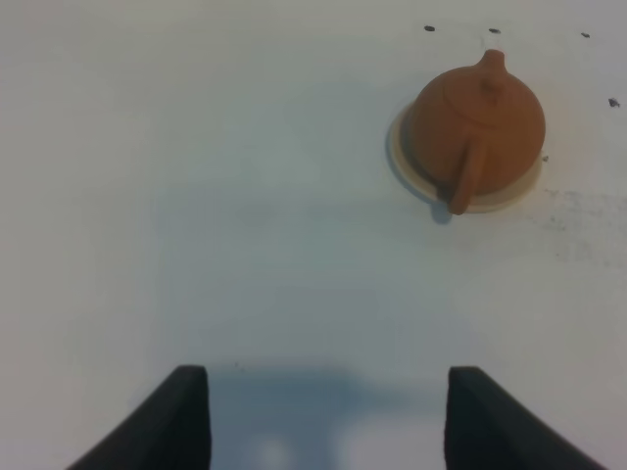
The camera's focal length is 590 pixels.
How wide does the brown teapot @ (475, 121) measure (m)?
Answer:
0.085m
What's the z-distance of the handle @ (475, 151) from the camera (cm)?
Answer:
36.3cm
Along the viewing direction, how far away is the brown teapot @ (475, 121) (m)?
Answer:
0.362m
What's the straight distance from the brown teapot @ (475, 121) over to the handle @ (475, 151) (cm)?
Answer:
1.8cm
